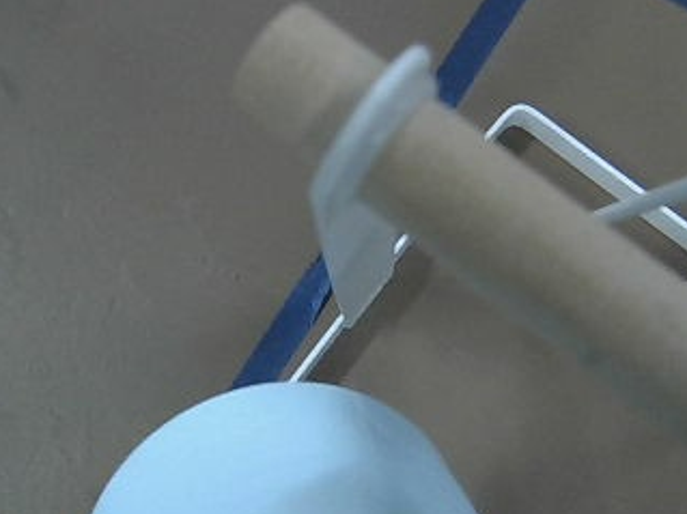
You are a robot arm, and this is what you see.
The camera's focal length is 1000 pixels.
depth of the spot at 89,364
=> 278 millimetres, roughly.
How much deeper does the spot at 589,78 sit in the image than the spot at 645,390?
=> Around 182 millimetres deeper.
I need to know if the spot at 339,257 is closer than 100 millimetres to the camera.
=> No.
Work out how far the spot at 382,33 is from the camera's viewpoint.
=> The spot at 382,33 sits about 291 millimetres away.
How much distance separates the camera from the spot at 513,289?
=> Around 105 millimetres.
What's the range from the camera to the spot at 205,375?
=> 276 millimetres, roughly.
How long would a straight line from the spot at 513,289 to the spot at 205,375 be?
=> It comes to 182 millimetres.
